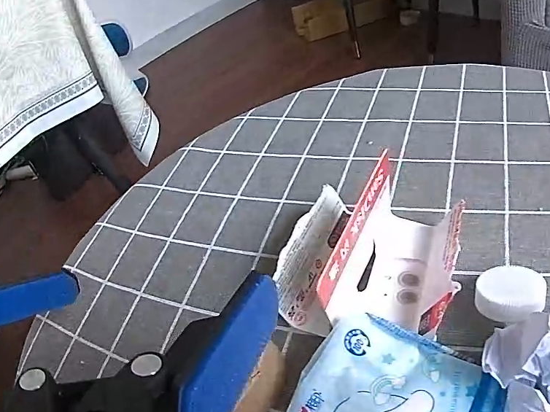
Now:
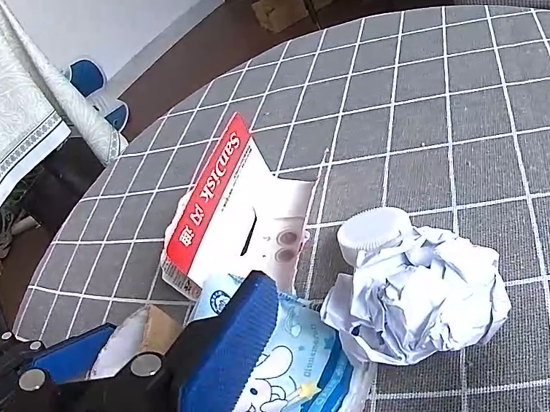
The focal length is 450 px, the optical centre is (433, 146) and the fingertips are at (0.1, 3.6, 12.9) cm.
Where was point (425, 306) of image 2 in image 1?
out of view
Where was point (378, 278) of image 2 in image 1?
out of view
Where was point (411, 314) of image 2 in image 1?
out of view
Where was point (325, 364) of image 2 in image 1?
[468, 410]
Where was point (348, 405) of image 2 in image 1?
out of view
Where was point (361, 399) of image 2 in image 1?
out of view
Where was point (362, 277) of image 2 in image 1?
out of view
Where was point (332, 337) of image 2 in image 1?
[476, 386]
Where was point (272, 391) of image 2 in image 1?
out of view
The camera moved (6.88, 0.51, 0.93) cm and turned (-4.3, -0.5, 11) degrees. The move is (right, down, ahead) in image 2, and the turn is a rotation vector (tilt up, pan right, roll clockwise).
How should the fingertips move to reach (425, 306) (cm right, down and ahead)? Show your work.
In image 1: out of view, so can't triangulate
Estimated depth ≈ 11.8 cm
Right of the camera ≈ -0.2 cm
Down from the camera ≈ 4.4 cm
Offset = (right, down, depth) - fingertips = (-0.2, 4.4, 11.8) - (0.1, 3.6, 12.9) = (-0.3, 0.8, -1.1) cm
Would closing now pinch that exact spot? yes
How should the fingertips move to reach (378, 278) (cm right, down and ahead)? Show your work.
In image 1: out of view, so can't triangulate
Estimated depth ≈ 12.3 cm
Right of the camera = (x - centre x) · depth / focal length = (378 - 433) · 12.3 / 450 = -1.5 cm
Down from the camera = (y - centre y) · depth / focal length = (278 - 146) · 12.3 / 450 = 3.6 cm
Offset = (right, down, depth) - fingertips = (-1.5, 3.6, 12.3) - (0.1, 3.6, 12.9) = (-1.6, 0.0, -0.6) cm
Would closing now pinch that exact spot? yes
